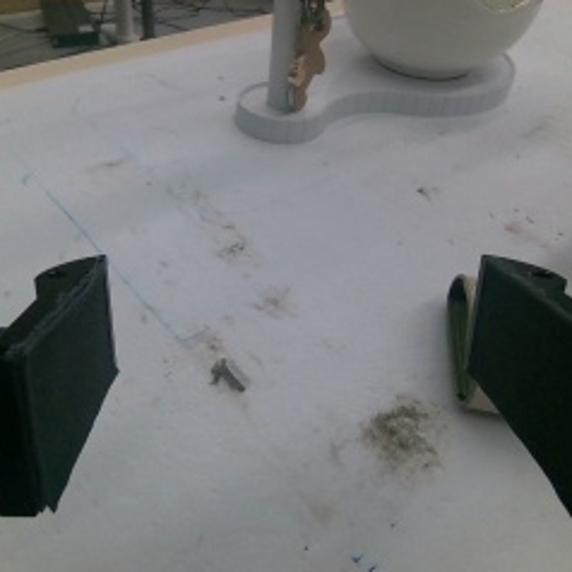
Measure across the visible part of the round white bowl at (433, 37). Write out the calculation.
True span ≈ 10.5 cm
Edge pixels: (359, 37), (520, 37)
Span in the image = 520 − 359 = 161 px
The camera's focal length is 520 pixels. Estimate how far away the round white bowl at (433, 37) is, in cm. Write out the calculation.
Distance = focal length × true span / span in the image = 520 × 10.5 / 161 = 33.9 cm
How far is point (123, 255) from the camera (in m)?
0.244
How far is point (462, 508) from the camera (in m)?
0.167
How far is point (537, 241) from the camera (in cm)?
26.9
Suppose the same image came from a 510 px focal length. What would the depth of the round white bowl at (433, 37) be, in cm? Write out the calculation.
Distance = focal length × true span / span in the image = 510 × 10.5 / 161 = 33.3 cm
